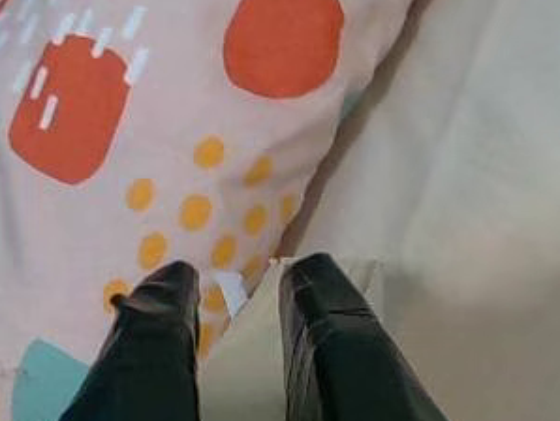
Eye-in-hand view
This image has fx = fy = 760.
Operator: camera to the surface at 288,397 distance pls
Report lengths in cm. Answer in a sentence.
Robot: The camera is separated from the surface at 288,397 by 9.4 centimetres.
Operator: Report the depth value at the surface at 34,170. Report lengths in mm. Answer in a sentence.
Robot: Measured from the camera, the surface at 34,170 is 351 millimetres away.
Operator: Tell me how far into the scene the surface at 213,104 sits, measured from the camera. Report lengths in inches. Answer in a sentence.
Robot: Along the camera's viewing axis, the surface at 213,104 is 13.4 inches out.
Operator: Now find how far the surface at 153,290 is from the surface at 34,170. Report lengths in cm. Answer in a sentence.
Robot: The segment joining the surface at 34,170 and the surface at 153,290 has a length of 27.9 centimetres.
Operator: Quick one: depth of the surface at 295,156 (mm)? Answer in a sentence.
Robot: From the lens, the surface at 295,156 is about 358 millimetres away.
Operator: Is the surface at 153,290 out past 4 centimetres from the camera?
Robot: Yes.
